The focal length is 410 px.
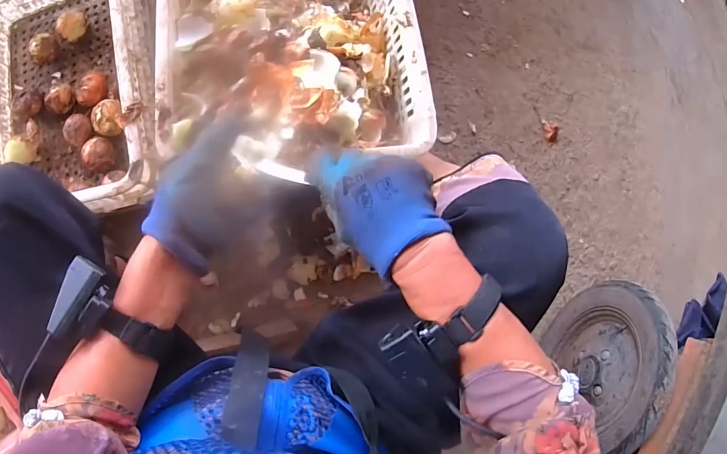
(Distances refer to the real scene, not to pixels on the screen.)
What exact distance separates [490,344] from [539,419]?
0.253 feet

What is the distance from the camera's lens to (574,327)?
79.8 centimetres

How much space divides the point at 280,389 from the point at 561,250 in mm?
296

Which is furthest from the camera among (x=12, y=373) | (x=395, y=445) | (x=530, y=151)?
(x=530, y=151)

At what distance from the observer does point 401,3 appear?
507 millimetres

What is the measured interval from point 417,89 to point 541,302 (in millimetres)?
304

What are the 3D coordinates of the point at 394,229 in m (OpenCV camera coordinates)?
(0.025, 0.002, 0.338)

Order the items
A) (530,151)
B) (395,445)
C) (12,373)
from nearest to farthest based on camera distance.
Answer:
(12,373)
(395,445)
(530,151)

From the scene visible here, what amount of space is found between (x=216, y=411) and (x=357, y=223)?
0.647 feet

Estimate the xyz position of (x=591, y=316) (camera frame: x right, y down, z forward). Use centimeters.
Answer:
(49.6, 18.1, 76.6)

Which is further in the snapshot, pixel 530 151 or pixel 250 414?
pixel 530 151

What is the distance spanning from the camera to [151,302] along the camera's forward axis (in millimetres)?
294

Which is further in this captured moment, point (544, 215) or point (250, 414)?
point (544, 215)

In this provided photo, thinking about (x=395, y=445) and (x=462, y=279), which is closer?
(x=462, y=279)

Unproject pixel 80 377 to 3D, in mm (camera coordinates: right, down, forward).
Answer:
(-219, 127, 259)

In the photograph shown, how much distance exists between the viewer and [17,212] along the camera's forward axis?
0.252 meters

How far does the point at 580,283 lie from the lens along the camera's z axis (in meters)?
0.897

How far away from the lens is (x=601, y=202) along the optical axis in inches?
35.74

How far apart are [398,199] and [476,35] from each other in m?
0.666

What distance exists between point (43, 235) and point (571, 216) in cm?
97.7

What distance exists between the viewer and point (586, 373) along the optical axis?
2.285ft

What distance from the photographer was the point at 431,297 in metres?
0.322

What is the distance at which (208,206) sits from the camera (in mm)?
342
